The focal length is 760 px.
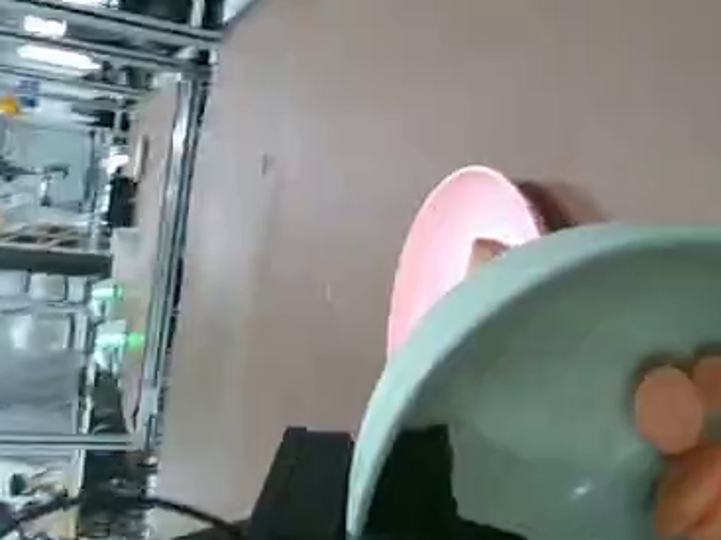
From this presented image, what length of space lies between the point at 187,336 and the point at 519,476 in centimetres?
151.7

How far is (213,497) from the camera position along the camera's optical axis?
3.966 feet

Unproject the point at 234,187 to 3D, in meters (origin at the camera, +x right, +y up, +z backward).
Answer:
(-0.213, 0.143, -1.312)

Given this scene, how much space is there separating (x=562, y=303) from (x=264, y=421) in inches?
33.04

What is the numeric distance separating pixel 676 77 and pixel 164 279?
2.234 meters

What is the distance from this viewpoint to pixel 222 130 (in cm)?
148.6

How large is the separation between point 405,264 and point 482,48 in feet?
0.523

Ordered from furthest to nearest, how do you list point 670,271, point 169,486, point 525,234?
point 169,486, point 525,234, point 670,271

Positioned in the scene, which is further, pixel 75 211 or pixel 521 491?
pixel 75 211

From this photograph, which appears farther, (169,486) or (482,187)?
(169,486)

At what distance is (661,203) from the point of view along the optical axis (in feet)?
1.108

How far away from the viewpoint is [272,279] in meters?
1.006

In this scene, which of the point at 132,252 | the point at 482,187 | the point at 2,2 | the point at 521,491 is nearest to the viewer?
the point at 521,491

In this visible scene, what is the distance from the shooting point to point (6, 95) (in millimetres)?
4351

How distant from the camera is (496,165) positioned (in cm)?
48.2

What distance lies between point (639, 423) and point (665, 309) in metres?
0.032

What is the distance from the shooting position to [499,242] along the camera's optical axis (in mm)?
438

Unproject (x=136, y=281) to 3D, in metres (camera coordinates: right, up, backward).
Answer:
(-0.854, -0.041, -2.990)

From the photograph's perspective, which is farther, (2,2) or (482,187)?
(2,2)

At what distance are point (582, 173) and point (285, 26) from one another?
793 millimetres

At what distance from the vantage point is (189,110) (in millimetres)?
2308

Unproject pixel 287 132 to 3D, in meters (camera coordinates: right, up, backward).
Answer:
(-0.095, 0.183, -1.008)

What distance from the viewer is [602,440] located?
0.594 feet
